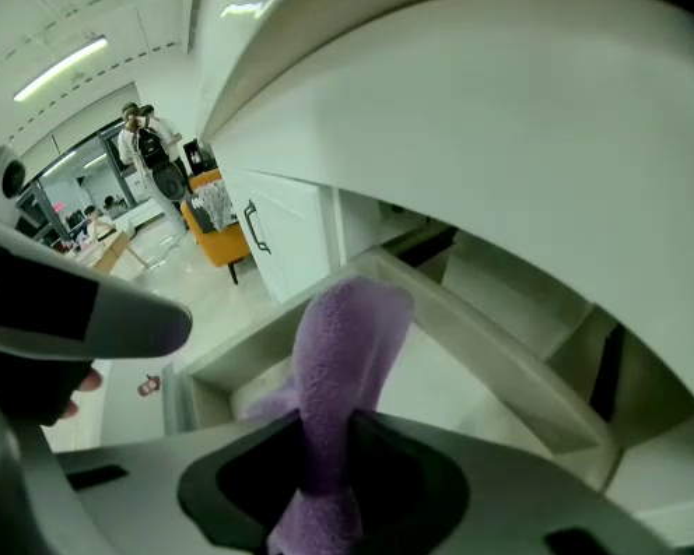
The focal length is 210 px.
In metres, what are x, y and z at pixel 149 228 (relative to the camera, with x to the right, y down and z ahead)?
(-3.313, -0.939, 2.723)

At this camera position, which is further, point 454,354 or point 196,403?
point 454,354

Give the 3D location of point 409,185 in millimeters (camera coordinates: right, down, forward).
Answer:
(29, -43, 95)

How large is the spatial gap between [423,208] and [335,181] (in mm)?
72

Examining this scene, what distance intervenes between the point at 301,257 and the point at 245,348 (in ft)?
0.511

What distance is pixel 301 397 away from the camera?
0.292 feet

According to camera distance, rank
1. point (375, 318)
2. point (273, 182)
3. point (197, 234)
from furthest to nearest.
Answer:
1. point (197, 234)
2. point (273, 182)
3. point (375, 318)

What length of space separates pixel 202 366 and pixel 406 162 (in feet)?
0.672

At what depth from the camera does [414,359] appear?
0.180m

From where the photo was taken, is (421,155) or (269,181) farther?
(269,181)

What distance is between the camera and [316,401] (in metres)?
0.087

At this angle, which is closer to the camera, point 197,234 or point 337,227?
point 337,227

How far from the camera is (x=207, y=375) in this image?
0.153m

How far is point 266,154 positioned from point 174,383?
24.8 centimetres

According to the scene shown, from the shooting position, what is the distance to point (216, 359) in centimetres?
15.1

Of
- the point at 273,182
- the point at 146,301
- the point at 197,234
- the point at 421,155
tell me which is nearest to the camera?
the point at 146,301

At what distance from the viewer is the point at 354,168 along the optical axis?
0.119m

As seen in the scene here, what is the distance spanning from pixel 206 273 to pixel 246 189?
1.212 m

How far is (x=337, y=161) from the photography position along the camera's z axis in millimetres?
128

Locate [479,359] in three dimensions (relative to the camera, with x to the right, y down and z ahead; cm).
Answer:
(10.2, 6.0, 14.1)

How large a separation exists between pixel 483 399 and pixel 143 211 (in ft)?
15.599

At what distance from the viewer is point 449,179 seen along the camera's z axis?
0.077 meters

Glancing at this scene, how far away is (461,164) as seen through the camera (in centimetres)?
7.0
